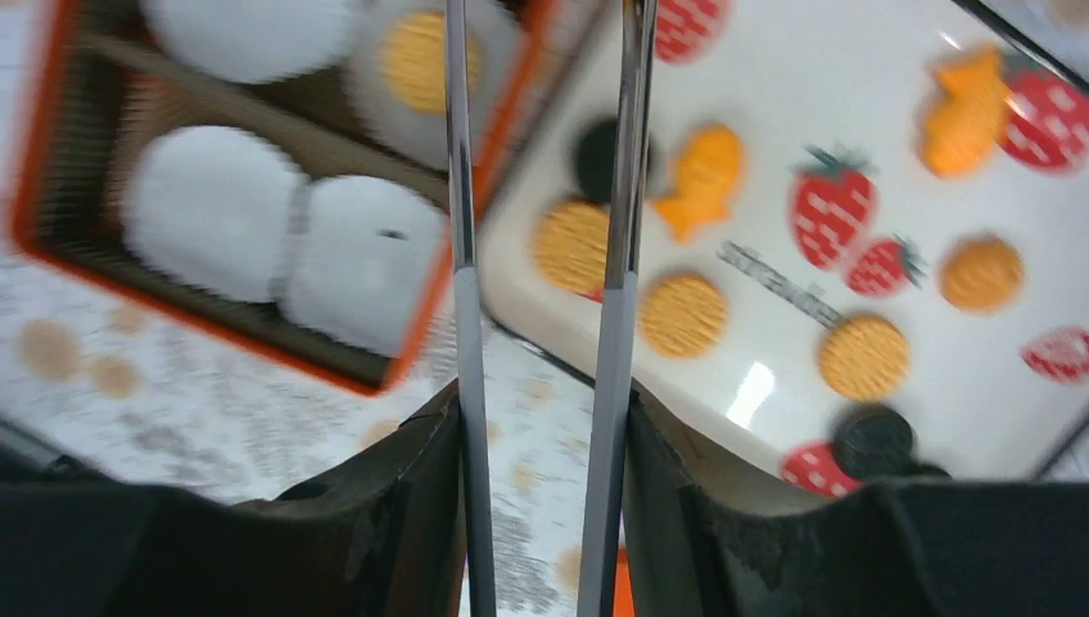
(1) Which side of the image, right or left, is farther from the strawberry-printed tray at x=852, y=86?
Options: right | left
Solution: left
(2) Would the horizontal pixel coordinate of the centre be larger than that of the strawberry-printed tray at x=852, y=86?
Options: yes | no
Solution: no
